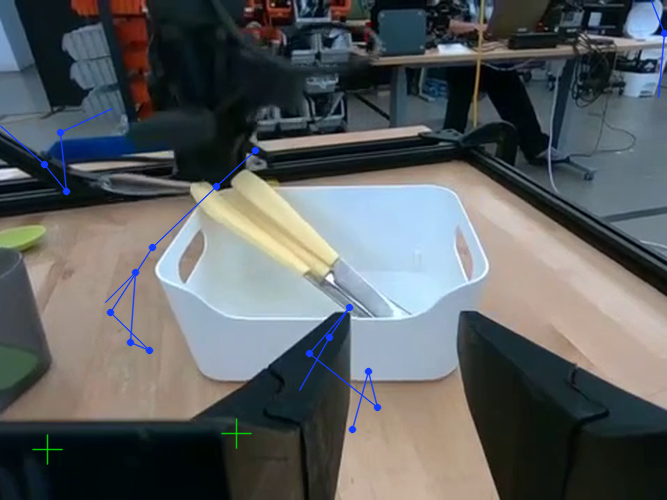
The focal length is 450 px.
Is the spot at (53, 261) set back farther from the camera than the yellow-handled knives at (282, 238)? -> Yes
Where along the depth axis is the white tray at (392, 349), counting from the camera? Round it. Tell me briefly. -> Maybe 27 cm.
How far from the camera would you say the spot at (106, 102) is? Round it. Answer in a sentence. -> I'd estimate 238 cm.
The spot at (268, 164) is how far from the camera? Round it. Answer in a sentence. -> It's roughly 58 cm from the lens.
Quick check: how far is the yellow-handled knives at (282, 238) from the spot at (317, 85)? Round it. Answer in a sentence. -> My estimate is 182 cm.
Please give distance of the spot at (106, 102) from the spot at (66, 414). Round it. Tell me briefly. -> approx 248 cm
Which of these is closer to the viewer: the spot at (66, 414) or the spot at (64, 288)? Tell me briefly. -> Closer: the spot at (66, 414)
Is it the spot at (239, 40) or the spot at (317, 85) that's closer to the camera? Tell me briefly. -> Closer: the spot at (239, 40)
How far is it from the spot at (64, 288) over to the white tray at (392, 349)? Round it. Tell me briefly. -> 30 cm
